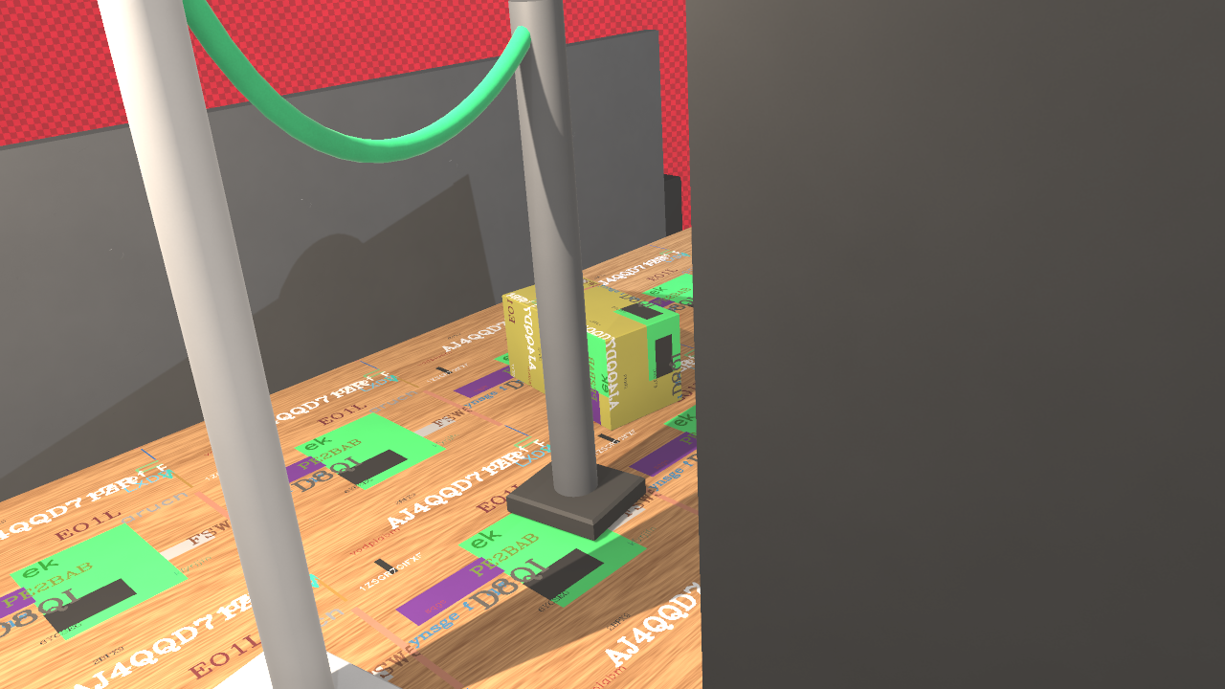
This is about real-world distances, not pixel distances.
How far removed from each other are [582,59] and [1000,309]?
0.840m

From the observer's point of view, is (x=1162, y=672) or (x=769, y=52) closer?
(x=769, y=52)

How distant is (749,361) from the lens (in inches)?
13.50

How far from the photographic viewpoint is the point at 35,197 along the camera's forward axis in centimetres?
70.9

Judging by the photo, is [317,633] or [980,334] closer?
[980,334]

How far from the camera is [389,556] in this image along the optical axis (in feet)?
1.940

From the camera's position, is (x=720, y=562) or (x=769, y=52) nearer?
(x=769, y=52)

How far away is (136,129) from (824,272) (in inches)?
9.50

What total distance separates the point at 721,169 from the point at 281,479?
0.224 meters

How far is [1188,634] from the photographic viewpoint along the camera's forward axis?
317 millimetres

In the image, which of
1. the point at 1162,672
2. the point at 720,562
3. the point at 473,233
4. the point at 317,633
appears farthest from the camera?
the point at 473,233

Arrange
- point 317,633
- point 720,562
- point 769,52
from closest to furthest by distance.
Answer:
point 769,52 → point 720,562 → point 317,633

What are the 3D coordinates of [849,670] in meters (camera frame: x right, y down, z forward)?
(0.092, 0.126, 0.378)

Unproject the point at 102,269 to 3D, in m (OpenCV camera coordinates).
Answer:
(-0.394, -0.058, 0.755)

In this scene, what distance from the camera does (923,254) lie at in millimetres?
303

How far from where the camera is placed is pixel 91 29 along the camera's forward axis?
9.779 feet

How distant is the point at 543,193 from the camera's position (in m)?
0.535

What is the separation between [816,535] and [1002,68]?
175 mm

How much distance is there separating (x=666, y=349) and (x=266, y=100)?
40.7 cm

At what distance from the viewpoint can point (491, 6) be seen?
325.8cm

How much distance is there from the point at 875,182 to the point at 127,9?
0.249 m

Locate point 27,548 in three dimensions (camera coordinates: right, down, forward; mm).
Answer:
(-372, 130, 621)

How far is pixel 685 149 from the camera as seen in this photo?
3627 millimetres
